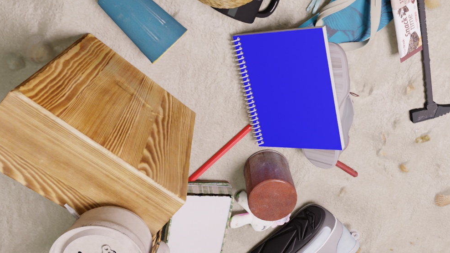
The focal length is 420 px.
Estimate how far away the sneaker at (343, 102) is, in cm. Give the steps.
Opposite edges: (343, 50), (315, 166)
Actual span parallel to the image plane ~ 21.1 cm
Span in pixels = sqrt((343 - 315)**2 + (166 - 50)**2) = 119 px
Distance from the camera = focal length * actual span / span in pixels = 420 * 21.1 / 119 = 74.5 cm
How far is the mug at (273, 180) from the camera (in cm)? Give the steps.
Opposite edges: (270, 149), (270, 220)
Actual span parallel to the image plane ~ 13.2 cm
Span in pixels = 220 - 149 = 71 px
Distance from the camera = focal length * actual span / span in pixels = 420 * 13.2 / 71 = 78.1 cm
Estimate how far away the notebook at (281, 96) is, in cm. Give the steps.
Opposite edges: (278, 30), (296, 148)
Actual span parallel to the image plane ~ 20.1 cm
Span in pixels = sqrt((296 - 278)**2 + (148 - 30)**2) = 119 px
Distance from the camera = focal length * actual span / span in pixels = 420 * 20.1 / 119 = 70.9 cm
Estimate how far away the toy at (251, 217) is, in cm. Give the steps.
Opposite edges: (231, 217), (289, 217)
Actual span parallel to the image plane ~ 11.6 cm
Span in pixels = 289 - 231 = 58 px
Distance from the camera = focal length * actual span / span in pixels = 420 * 11.6 / 58 = 84.0 cm
